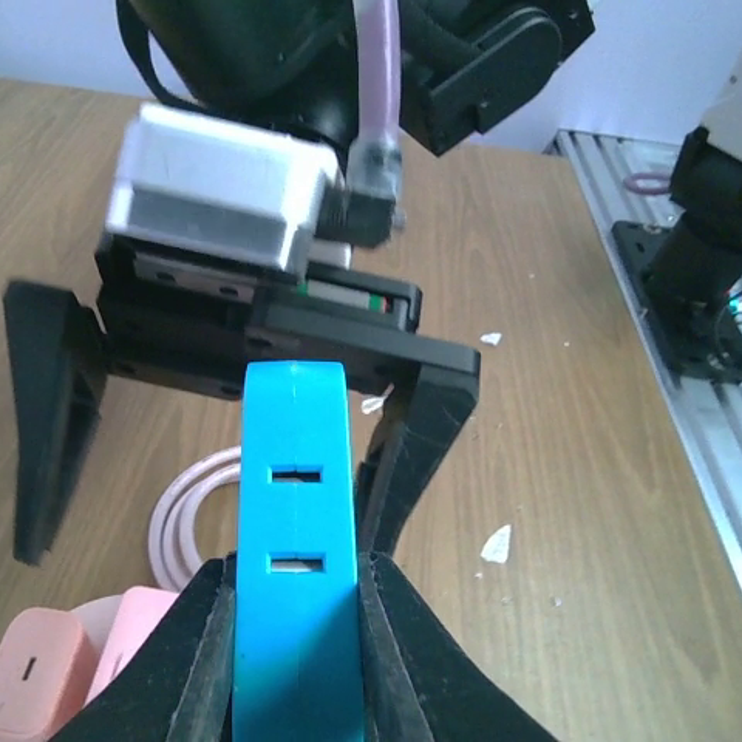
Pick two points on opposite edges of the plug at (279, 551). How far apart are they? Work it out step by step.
Actual size: about 1.6 cm
Edges: (237, 551), (356, 551)
Apparent size = 356 - 237 = 119 px
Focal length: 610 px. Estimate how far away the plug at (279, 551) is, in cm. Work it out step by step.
Depth = focal length * actual size / apparent size = 610 * 1.6 / 119 = 8.2 cm
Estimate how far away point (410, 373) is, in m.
0.18
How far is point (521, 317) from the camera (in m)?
0.48
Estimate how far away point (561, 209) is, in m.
0.60
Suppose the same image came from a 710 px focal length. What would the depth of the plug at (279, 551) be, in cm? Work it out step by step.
Depth = focal length * actual size / apparent size = 710 * 1.6 / 119 = 9.5 cm
